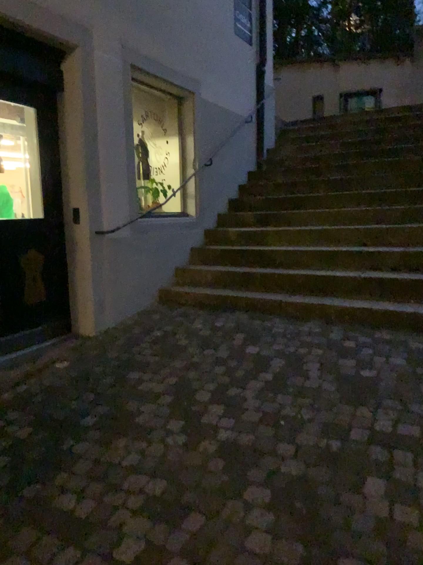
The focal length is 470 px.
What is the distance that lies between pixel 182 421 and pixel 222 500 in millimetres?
616

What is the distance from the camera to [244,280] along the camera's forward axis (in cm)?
432

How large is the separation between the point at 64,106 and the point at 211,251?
2132 millimetres

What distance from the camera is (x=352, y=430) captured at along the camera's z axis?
7.07 feet

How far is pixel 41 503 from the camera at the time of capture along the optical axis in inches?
75.0

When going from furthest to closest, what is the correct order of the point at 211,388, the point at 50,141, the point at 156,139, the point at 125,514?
the point at 156,139, the point at 50,141, the point at 211,388, the point at 125,514

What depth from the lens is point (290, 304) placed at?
3826mm

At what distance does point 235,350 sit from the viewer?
318 cm

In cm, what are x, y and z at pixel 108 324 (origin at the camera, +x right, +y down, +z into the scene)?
(-83, 39, 379)

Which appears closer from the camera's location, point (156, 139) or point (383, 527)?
point (383, 527)

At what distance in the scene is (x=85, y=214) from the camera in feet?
11.4

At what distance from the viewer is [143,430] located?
234 cm

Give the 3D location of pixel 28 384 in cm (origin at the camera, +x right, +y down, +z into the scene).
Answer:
(-115, 68, 295)

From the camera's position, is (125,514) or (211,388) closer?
(125,514)

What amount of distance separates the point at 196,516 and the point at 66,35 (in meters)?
3.11

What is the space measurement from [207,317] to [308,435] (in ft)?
5.92

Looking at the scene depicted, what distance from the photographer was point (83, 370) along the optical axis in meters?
3.08

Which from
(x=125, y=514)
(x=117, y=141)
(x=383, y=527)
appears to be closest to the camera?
(x=383, y=527)

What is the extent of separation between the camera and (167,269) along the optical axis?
14.9 feet

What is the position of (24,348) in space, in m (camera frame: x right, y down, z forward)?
(-1.29, 0.50, 3.23)

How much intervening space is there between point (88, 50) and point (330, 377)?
2.82m

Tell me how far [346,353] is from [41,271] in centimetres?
221
